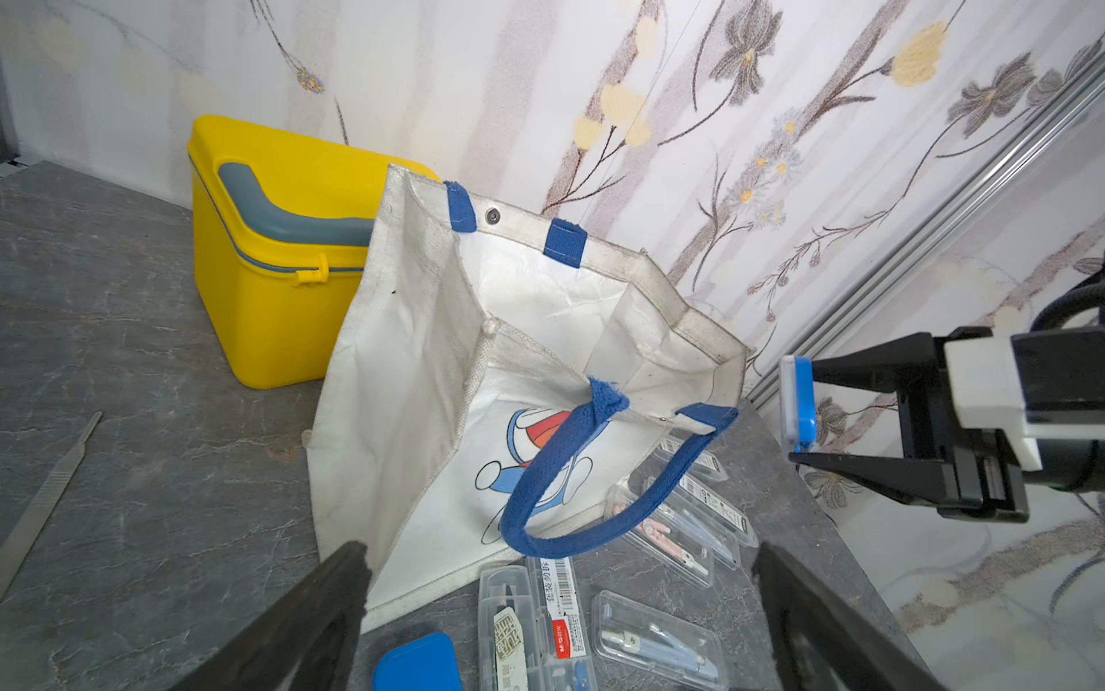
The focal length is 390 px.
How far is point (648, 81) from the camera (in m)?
0.481
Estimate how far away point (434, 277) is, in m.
0.202
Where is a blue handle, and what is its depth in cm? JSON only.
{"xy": [593, 413], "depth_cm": 19.3}
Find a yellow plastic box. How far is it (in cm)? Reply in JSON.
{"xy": [285, 207], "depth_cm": 26.0}
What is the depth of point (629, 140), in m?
0.517
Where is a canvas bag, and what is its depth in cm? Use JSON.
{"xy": [524, 358], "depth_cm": 16.8}
